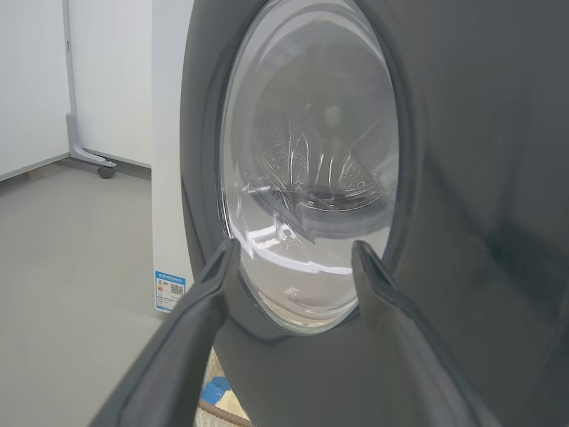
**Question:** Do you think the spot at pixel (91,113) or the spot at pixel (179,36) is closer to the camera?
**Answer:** Looks like the spot at pixel (179,36).

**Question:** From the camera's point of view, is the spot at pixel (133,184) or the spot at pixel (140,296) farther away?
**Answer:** The spot at pixel (133,184) is further.

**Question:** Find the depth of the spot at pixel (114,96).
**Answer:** Looks like 1080 millimeters.

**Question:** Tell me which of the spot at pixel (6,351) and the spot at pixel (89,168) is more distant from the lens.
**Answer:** The spot at pixel (89,168) is farther.

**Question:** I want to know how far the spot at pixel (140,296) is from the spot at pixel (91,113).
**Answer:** Somewhere around 825 millimeters.

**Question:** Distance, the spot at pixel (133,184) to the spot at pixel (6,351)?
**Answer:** I get 759 millimeters.

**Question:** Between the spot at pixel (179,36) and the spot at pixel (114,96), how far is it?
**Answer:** Straight line: 869 millimeters.

